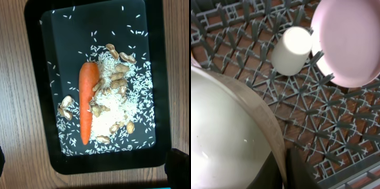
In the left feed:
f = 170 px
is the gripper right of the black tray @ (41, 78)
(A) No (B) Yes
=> B
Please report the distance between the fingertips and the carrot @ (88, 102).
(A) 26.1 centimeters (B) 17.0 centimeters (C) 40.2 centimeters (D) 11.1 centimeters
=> B
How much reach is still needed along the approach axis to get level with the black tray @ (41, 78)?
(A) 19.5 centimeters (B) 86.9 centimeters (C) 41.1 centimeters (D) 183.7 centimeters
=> A
